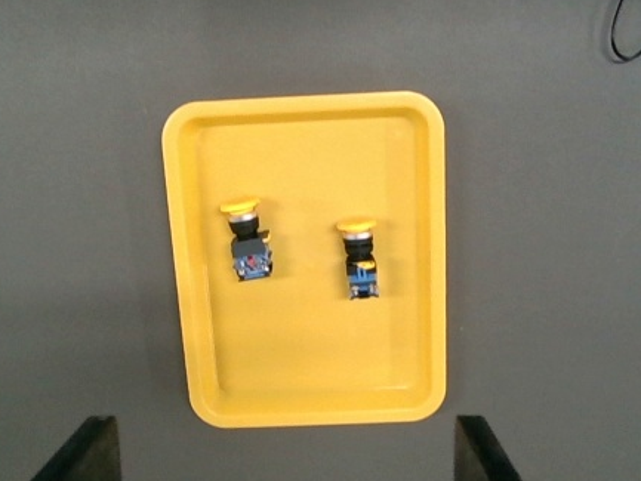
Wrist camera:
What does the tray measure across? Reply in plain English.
Somewhere near 26.8 cm.
